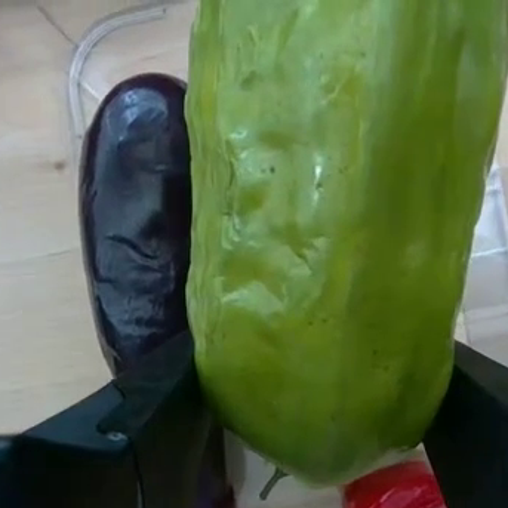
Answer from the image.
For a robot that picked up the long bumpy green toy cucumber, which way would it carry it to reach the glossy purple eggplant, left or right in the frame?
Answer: left
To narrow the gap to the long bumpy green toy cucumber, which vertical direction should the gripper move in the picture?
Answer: up
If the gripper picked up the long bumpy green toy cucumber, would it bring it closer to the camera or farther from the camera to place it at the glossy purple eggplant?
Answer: farther
